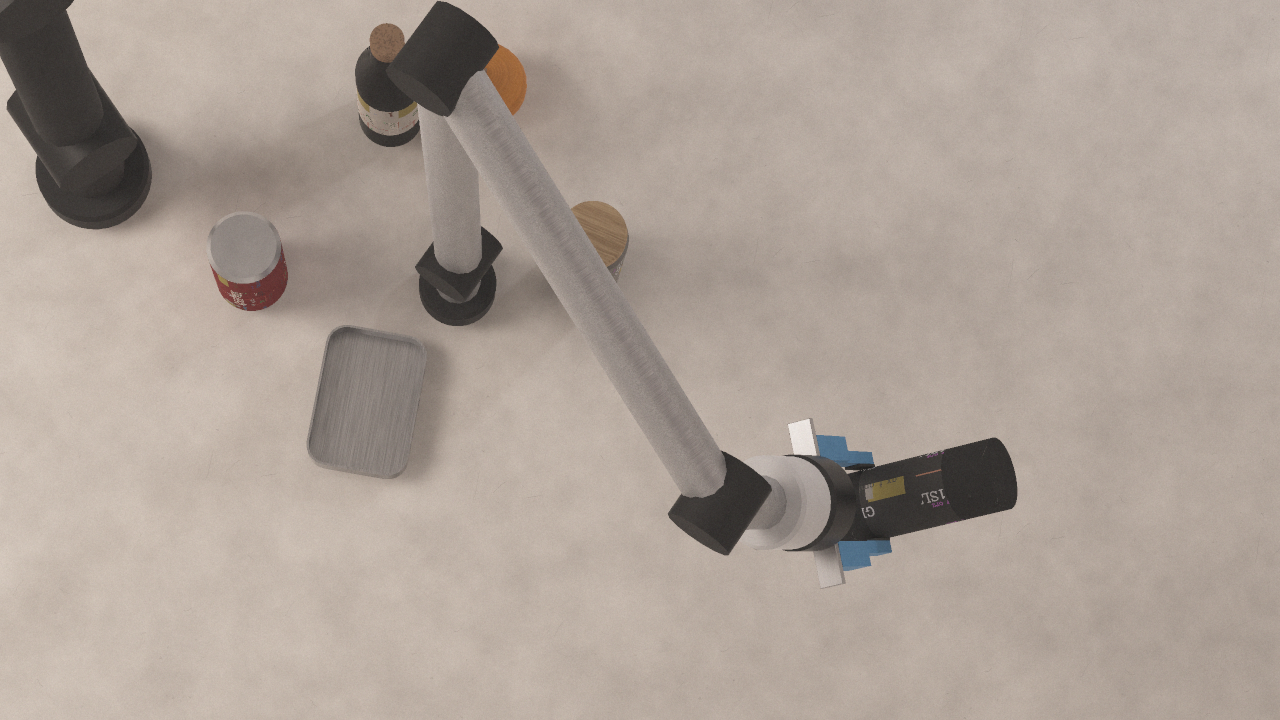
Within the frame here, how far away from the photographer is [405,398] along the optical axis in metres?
2.454

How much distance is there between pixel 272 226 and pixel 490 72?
256mm

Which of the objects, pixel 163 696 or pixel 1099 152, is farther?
pixel 1099 152

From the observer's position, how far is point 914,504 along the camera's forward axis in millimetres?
2164

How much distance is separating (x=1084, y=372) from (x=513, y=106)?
1.948ft

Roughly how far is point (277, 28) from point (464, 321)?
0.339 meters

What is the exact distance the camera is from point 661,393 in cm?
191.3

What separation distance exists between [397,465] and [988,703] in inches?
23.07

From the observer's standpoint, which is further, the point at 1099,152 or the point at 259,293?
the point at 1099,152

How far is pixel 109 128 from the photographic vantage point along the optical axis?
2276 mm

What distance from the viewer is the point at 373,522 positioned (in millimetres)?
2432

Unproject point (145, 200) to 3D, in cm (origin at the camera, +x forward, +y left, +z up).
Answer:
(247.4, 46.1, 14.9)

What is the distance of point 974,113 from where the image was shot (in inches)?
100.56

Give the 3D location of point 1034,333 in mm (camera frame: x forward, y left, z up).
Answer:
(2516, -374, 25)

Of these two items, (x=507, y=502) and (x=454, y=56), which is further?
(x=507, y=502)

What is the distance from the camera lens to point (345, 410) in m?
2.447

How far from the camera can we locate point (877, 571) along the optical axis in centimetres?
246.0
